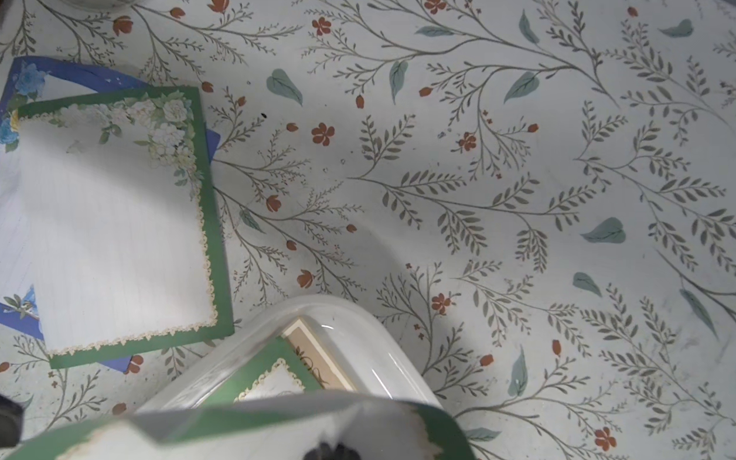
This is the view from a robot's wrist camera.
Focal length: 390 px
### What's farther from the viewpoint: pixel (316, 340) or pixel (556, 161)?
Pixel (556, 161)

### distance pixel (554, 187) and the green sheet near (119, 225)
Approximately 31.5 cm

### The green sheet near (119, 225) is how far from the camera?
Approximately 26.3 cm

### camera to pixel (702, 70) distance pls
Approximately 33.5 cm

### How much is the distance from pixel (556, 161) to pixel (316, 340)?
Approximately 21.6 cm

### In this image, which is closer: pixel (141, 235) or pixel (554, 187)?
Pixel (141, 235)

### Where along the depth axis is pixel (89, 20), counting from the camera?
Approximately 28.6 cm

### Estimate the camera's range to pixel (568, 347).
Approximately 28.8 cm

